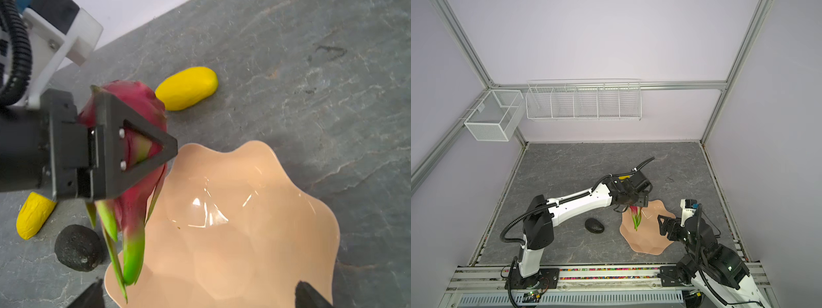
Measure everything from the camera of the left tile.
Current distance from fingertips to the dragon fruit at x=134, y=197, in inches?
4.6 in
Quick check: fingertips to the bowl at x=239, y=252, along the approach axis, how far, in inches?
5.3 in
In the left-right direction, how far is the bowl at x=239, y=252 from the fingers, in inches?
right 2.0 in
